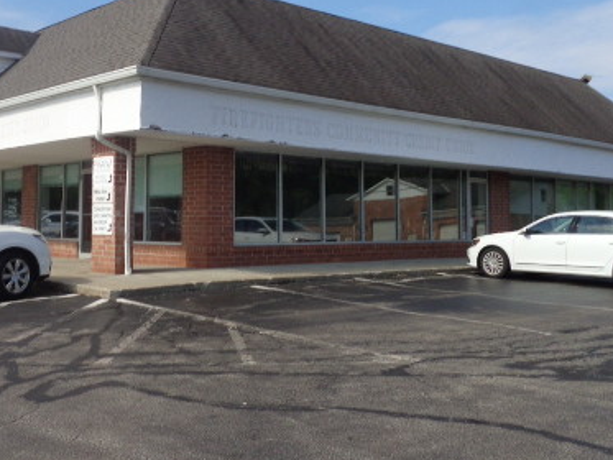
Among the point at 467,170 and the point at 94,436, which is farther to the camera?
the point at 467,170

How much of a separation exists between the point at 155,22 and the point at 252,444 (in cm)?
1196

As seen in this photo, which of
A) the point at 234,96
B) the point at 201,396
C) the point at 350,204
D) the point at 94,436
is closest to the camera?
the point at 94,436

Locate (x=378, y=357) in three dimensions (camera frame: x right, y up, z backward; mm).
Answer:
(711, -1271, -7619)

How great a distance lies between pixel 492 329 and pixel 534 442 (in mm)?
4452

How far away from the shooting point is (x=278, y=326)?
9.31 m

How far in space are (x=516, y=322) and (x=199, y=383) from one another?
526 centimetres

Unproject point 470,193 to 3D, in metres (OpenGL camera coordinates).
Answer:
(4.94, 1.16, -22.95)

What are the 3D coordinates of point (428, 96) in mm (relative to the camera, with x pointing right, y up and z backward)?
(3284, 3664, -20245)

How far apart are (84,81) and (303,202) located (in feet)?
20.3

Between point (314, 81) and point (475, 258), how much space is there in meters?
5.35

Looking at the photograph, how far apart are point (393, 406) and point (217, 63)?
10.2 metres

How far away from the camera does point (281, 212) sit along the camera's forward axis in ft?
56.1

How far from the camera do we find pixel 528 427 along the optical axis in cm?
548

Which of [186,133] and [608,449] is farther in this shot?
[186,133]

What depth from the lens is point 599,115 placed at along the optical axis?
29349mm

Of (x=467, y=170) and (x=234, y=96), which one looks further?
(x=467, y=170)

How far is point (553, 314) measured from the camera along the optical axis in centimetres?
1101

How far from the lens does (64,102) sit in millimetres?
14597

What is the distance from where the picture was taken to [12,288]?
1127 cm

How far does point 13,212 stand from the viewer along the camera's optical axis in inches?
850

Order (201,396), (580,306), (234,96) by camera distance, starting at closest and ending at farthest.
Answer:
(201,396)
(580,306)
(234,96)

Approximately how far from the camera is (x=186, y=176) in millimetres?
15963
